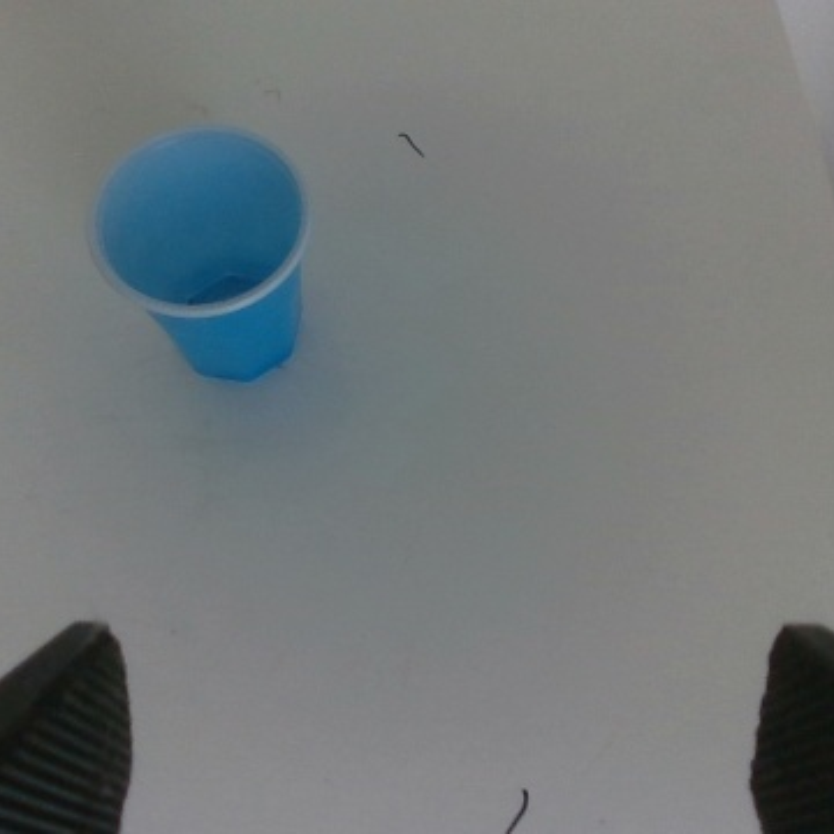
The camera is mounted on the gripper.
How far is the cup in front of your fingers, counting only the gripper's forward direction?
A. 41.2 inches
B. 5.7 inches
C. 21.3 inches
D. 11.0 inches
D
To line the hand up with the cup, how far left or right, and how far up or down?
A. right 3.0 inches / up 0.2 inches
B. left 3.0 inches / up 0.2 inches
B
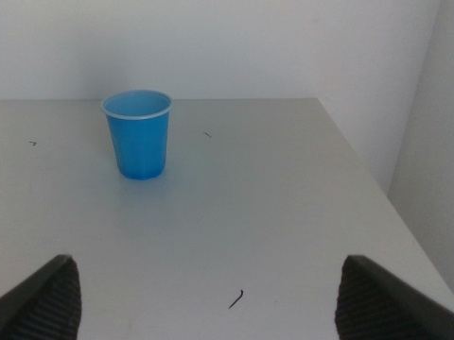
How far is the cup in front of your fingers, counting only the gripper's forward direction?
A. 12.3 inches
B. 6.1 inches
A
